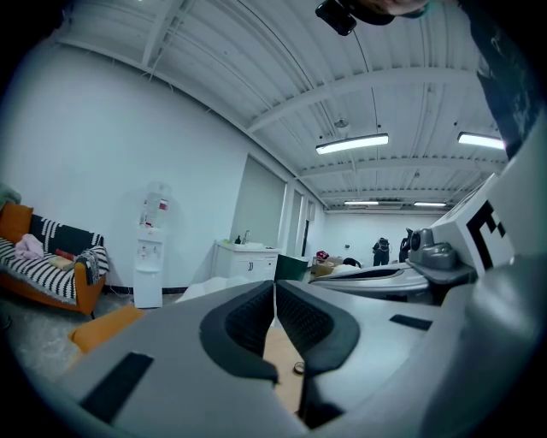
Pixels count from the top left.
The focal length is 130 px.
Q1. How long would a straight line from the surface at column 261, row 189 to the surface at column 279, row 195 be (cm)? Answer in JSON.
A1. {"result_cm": 62.9}

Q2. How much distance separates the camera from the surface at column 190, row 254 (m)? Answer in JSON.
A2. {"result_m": 1.503}

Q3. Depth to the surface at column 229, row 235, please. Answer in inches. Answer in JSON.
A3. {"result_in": 78.3}

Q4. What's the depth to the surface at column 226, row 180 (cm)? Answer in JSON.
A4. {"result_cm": 191.9}

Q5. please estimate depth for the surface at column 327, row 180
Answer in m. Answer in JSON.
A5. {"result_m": 3.563}

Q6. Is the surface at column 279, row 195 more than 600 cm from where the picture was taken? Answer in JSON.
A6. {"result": false}

